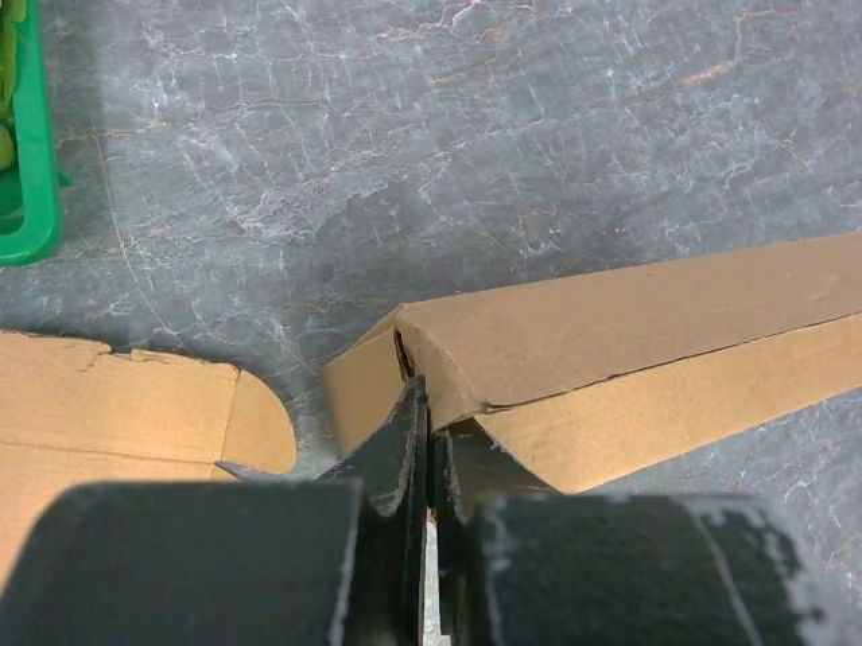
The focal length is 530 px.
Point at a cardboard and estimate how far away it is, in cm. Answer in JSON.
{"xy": [600, 376], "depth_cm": 12.7}
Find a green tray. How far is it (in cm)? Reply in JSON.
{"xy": [31, 214], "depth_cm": 22.0}
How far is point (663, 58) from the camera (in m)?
0.45
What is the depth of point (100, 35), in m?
0.29
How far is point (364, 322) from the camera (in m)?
0.33
